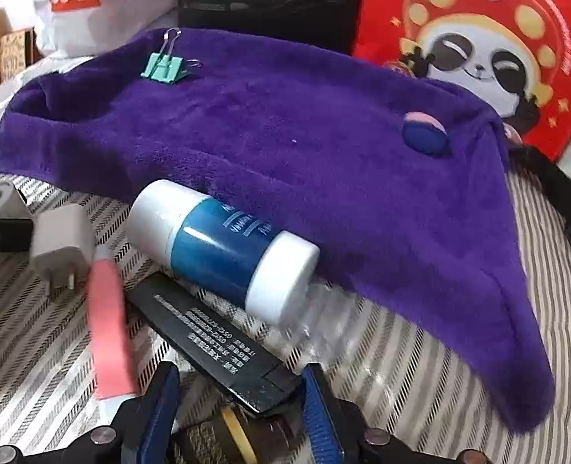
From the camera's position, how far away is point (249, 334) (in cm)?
13.1

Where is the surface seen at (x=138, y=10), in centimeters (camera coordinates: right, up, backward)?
(-16.0, 27.7, -31.7)

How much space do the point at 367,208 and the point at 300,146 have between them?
64 mm

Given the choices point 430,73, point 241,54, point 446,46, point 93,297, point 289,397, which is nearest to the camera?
point 289,397

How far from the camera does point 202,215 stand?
0.124 m

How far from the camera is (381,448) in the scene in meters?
0.065

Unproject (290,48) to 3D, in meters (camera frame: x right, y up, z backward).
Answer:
(0.010, 0.171, -0.282)

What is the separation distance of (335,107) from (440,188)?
0.351 ft

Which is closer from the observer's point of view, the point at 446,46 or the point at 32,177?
the point at 32,177

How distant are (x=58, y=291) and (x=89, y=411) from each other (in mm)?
62

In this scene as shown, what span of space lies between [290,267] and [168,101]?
202 mm

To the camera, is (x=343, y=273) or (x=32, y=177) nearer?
(x=343, y=273)

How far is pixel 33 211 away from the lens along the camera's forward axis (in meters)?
0.164

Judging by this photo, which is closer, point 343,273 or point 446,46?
point 343,273

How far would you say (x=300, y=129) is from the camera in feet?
0.759

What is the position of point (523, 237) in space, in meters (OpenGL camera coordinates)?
(0.176, 0.004, -0.204)

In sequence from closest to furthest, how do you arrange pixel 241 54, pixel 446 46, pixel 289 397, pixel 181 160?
1. pixel 289 397
2. pixel 181 160
3. pixel 446 46
4. pixel 241 54

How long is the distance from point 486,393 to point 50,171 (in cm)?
26.9

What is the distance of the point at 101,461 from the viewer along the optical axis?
5.2 cm

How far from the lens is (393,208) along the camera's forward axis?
0.187 meters

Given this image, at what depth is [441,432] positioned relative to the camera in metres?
0.110

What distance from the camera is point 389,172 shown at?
0.690 ft

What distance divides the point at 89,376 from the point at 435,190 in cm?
21.9
